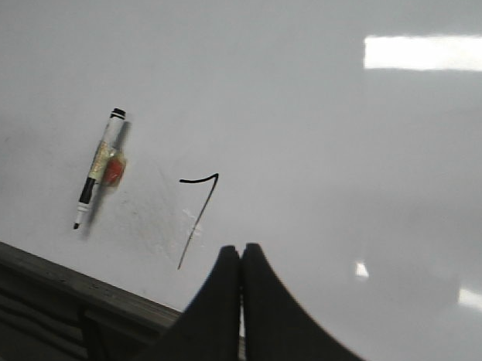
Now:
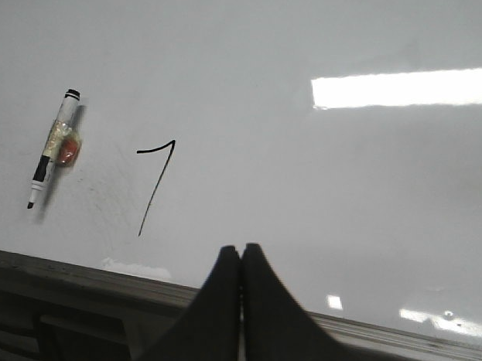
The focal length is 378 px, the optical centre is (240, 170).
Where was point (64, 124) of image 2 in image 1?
[109, 146]
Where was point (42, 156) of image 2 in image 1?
[88, 178]
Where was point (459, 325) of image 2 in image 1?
out of view
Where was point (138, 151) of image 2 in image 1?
[181, 180]
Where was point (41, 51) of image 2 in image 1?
[87, 58]
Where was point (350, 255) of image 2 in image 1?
[394, 330]
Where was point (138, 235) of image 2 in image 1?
[178, 268]
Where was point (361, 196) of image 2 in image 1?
[413, 269]
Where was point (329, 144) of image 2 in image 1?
[383, 204]
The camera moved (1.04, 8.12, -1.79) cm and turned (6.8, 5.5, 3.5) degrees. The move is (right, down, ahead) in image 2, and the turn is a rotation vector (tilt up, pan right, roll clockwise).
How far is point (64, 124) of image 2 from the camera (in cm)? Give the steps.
In image 1: (109, 146)
Lens distortion: small
Corrected for the turn = (109, 146) rotated by (-6.8, -5.5, -3.5) degrees = (67, 200)
Shift in y = 200 - 124 = 76 px
Pixels from centre = 200 - 170 = 30 px
Depth = (focal length * move down - pixels from centre * move ahead) / shift = (378 * 8.12 - 30 * (-1.79)) / 76 = (3069.36 - (-53.7)) / 76 = 3123.06 / 76 = 41.1 cm
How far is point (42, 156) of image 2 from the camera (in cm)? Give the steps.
In image 1: (88, 178)
Lens distortion: small
Corrected for the turn = (88, 178) rotated by (-6.8, -5.5, -3.5) degrees = (44, 236)
Shift in y = 236 - 156 = 80 px
Pixels from centre = 236 - 170 = 66 px
Depth = (focal length * move down - pixels from centre * move ahead) / shift = (378 * 8.12 - 66 * (-1.79)) / 80 = (3069.36 - (-118.14)) / 80 = 3187.5 / 80 = 39.8 cm
